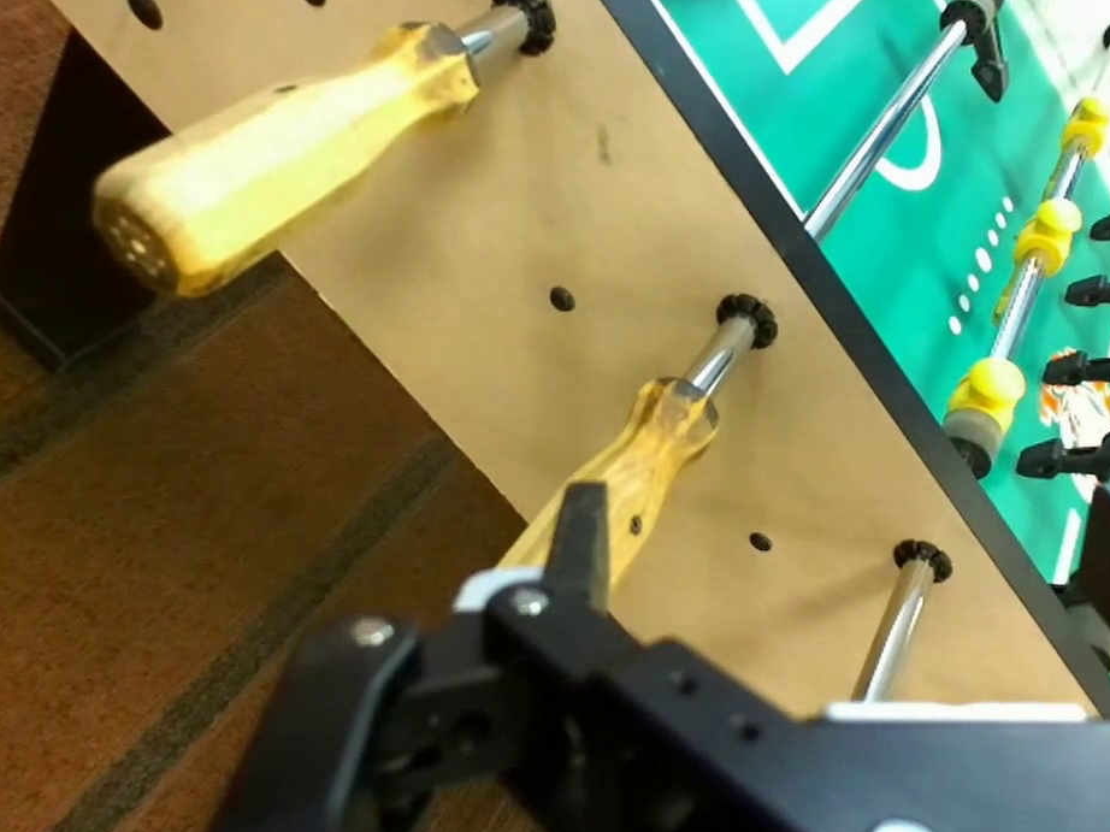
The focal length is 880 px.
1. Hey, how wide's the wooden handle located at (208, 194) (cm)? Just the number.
3.3
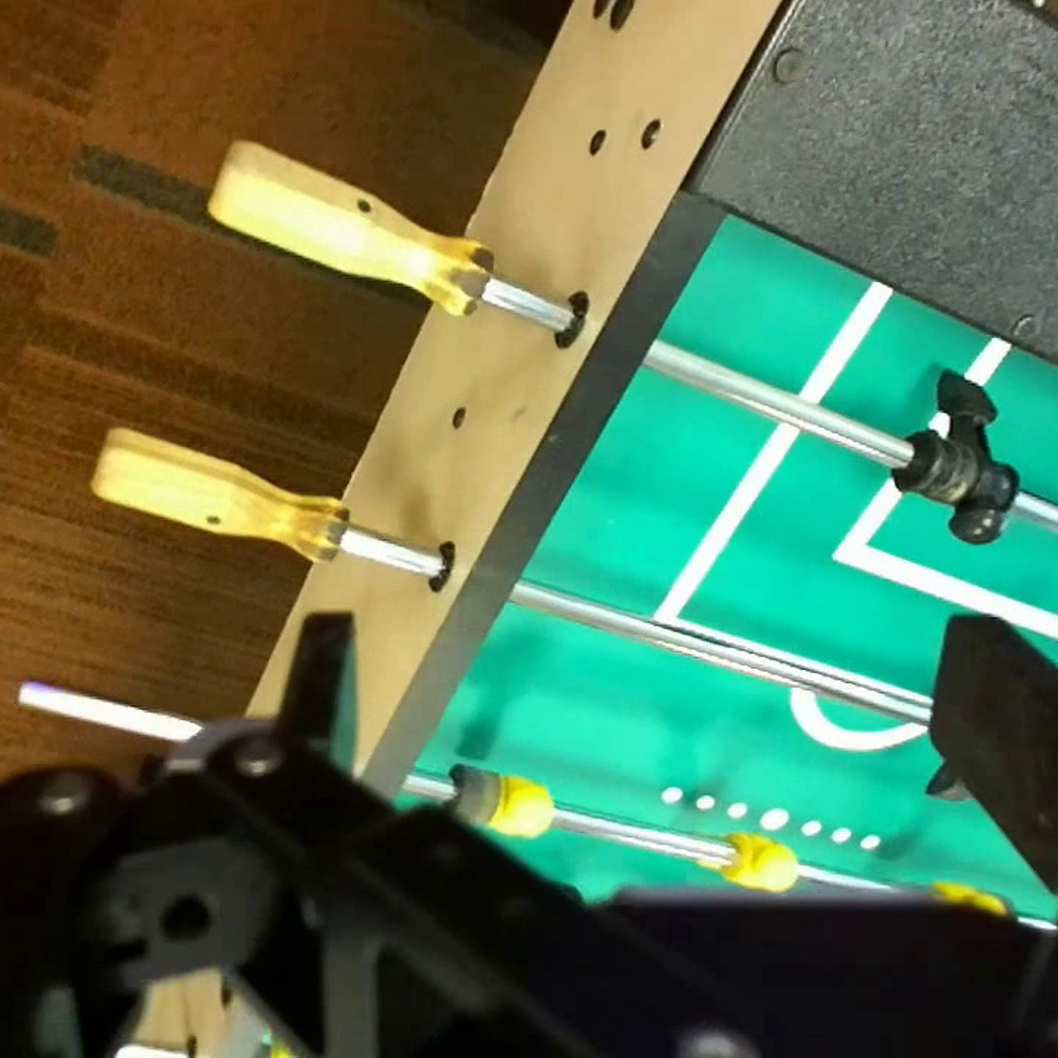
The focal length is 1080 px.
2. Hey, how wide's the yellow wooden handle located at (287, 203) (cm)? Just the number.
3.5
